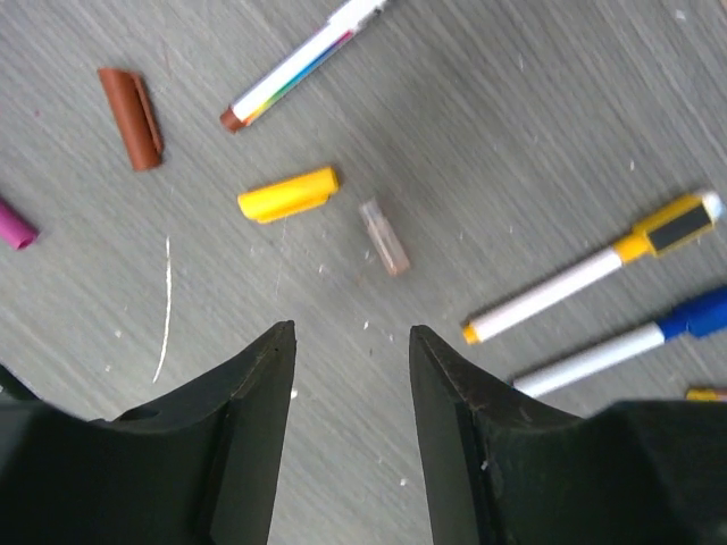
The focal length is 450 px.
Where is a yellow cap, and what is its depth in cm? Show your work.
Position in the image: (293, 195)
Opposite edges: (243, 212), (336, 182)
Size in pixels = √((336 - 243)² + (212 - 182)²) = 98 px
Actual size ≈ 4.2 cm
Distance from the camera = focal length · actual size / size in pixels = 450 · 4.2 / 98 = 19.3 cm
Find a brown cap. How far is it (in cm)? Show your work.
Position in the image: (125, 90)
Opposite edges: (115, 122), (152, 109)
Size in pixels = √((152 - 115)² + (122 - 109)²) = 39 px
Actual size ≈ 1.6 cm
Distance from the camera = focal length · actual size / size in pixels = 450 · 1.6 / 39 = 18.5 cm
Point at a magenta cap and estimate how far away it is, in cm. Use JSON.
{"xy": [16, 232], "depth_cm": 20.6}
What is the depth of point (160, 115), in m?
0.190
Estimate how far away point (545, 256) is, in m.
0.194
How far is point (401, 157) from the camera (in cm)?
18.6
